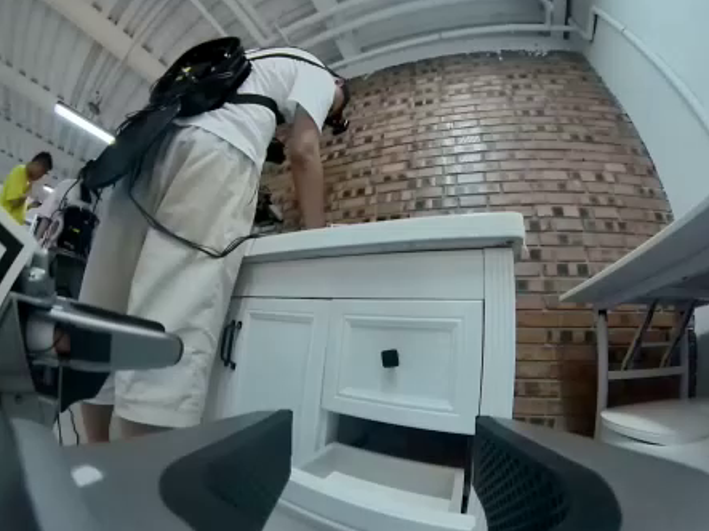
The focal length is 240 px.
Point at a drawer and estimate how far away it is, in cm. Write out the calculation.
Location: (400, 360)
Edges: (399, 423), (408, 302)
Size in the image = √((408 − 399)² + (423 − 302)²) = 121 px
True size ≈ 20.6 cm
Distance from the camera = focal length × true size / size in the image = 240 × 20.6 / 121 = 40.9 cm
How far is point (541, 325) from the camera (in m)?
0.713
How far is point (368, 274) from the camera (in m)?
0.458
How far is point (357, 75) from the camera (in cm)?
137.4
